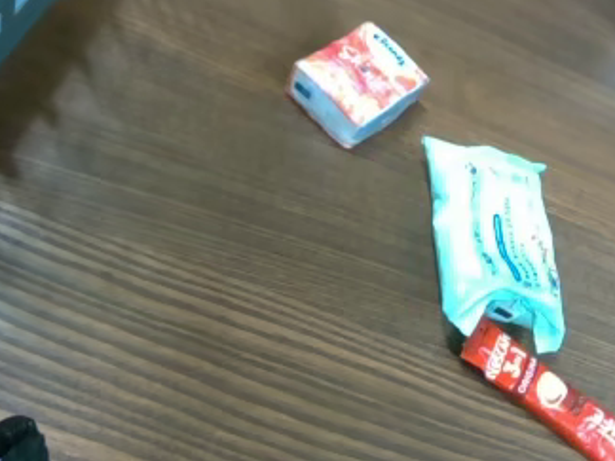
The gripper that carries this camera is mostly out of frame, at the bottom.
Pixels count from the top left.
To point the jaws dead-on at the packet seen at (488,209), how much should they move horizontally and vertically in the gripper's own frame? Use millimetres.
right by 78 millimetres / down by 65 millimetres
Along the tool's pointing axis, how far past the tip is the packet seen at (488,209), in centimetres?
23.6 centimetres
